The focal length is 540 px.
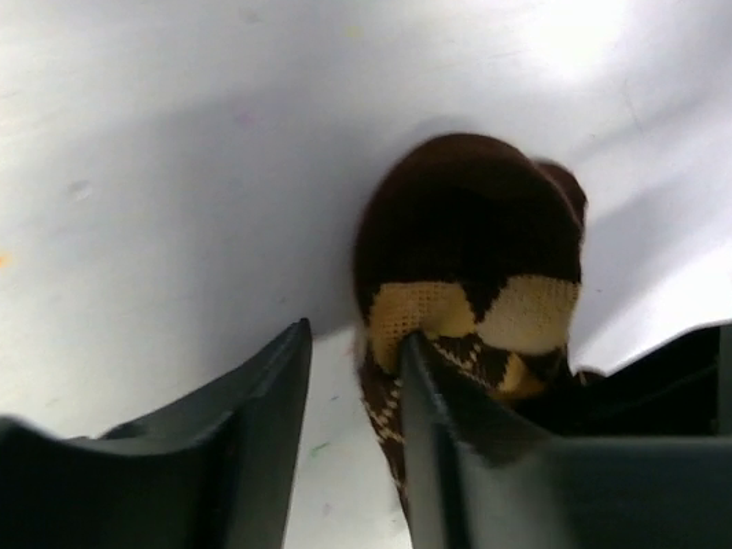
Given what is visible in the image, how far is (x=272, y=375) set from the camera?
102 millimetres

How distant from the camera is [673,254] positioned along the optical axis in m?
0.23

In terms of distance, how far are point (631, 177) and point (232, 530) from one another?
0.595 ft

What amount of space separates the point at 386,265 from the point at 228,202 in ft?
0.15

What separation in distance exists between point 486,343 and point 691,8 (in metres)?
0.13

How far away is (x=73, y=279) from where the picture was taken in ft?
0.38

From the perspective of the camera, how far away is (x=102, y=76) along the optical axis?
4.00 inches

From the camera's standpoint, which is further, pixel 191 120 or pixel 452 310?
pixel 452 310

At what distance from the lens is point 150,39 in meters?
0.10

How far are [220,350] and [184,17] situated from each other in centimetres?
7.9

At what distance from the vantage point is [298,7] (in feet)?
0.37

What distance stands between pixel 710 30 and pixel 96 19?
0.19 meters

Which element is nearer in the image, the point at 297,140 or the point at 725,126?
the point at 297,140

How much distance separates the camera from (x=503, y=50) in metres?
0.14

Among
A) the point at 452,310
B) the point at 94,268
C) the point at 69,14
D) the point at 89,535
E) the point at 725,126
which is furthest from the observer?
the point at 725,126

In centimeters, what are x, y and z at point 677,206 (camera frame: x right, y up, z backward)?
(12.7, 2.8, -21.5)

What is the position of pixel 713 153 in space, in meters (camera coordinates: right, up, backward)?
(0.140, 0.049, -0.212)

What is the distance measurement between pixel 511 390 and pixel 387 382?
0.131ft

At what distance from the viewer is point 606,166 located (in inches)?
7.23

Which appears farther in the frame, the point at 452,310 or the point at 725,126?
the point at 725,126

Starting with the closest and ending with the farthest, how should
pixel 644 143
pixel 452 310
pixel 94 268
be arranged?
1. pixel 94 268
2. pixel 452 310
3. pixel 644 143

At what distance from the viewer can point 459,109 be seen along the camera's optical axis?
14.4cm

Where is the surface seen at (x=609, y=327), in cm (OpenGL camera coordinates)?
(10.5, -2.3, -23.0)
